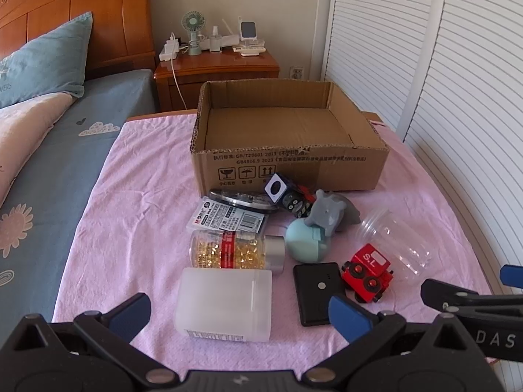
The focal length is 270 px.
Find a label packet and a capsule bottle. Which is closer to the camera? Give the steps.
Label packet: pixel (227, 219), depth ≈ 32.3 cm
Capsule bottle: pixel (232, 249), depth ≈ 25.7 cm
Compare the depths: 25.7 < 32.3
Closer: capsule bottle
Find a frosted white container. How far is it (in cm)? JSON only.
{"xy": [226, 302], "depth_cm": 22.5}
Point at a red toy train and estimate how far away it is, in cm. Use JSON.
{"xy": [368, 276], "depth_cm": 25.5}
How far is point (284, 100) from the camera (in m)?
0.49
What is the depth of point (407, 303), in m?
0.26
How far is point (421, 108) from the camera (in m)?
0.57
